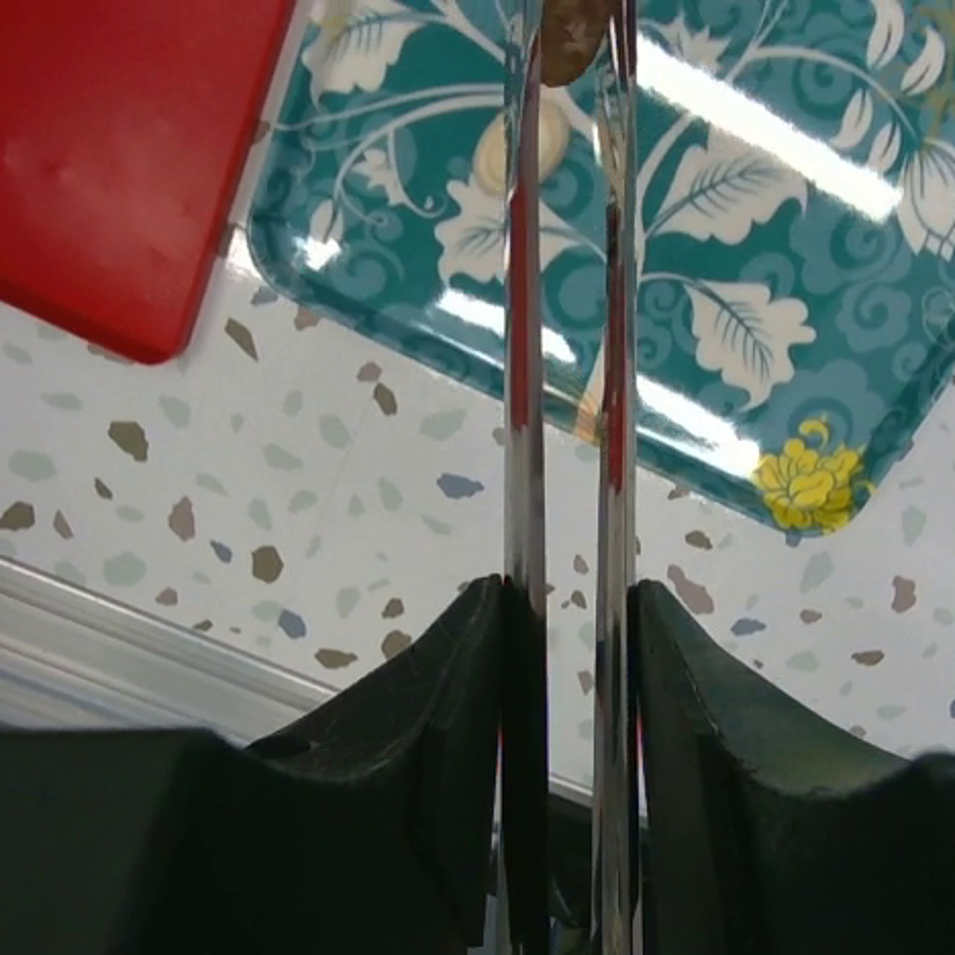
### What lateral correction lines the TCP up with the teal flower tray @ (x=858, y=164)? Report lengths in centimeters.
It comes to 10.5cm right.

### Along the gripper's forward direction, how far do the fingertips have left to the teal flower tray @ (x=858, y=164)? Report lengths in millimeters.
Estimated 203mm.

